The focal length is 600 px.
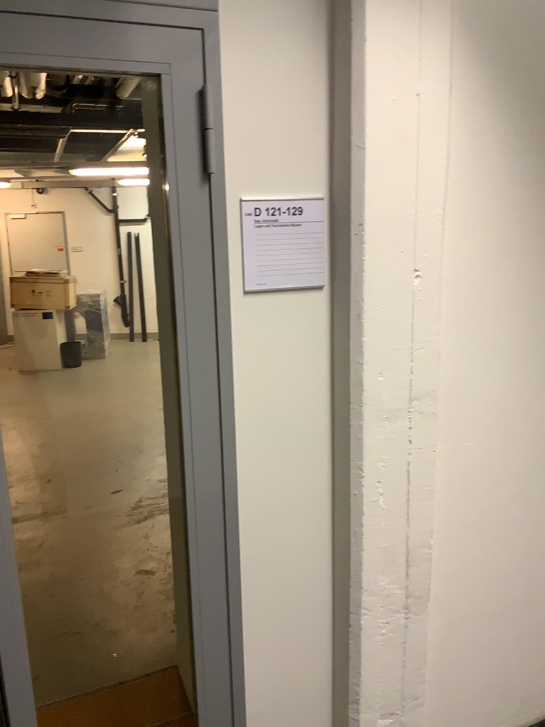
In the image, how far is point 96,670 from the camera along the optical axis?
2.72 meters

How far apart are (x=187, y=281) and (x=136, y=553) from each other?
275 cm

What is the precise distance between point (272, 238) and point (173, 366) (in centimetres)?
65

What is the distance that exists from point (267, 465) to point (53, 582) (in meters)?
2.47

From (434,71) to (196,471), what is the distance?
1.10m

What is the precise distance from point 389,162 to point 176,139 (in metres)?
0.49

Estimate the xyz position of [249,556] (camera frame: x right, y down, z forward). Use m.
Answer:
(-0.06, 0.53, 1.59)

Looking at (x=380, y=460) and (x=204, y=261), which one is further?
(x=380, y=460)

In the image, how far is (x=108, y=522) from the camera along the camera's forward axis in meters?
4.08

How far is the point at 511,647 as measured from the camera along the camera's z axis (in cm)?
190

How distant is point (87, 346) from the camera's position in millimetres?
3453

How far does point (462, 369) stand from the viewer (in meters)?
1.60

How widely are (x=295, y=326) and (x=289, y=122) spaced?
0.48 meters

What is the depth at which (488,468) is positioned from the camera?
1710mm

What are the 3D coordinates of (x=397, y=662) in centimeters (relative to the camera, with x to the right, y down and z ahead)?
(36, 86, 170)

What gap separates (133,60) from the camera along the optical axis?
4.06 ft

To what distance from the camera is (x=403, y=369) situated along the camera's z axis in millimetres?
1503

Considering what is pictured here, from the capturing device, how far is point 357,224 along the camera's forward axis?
4.57 feet

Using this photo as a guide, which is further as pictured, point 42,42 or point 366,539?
point 366,539

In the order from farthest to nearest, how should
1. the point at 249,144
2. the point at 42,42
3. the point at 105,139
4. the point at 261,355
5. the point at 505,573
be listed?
the point at 105,139, the point at 505,573, the point at 261,355, the point at 249,144, the point at 42,42

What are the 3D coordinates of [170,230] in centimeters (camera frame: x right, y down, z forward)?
(-26, -32, 152)

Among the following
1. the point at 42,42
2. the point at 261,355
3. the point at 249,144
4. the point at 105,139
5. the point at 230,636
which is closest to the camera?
the point at 42,42

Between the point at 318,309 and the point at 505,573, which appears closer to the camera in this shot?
the point at 318,309
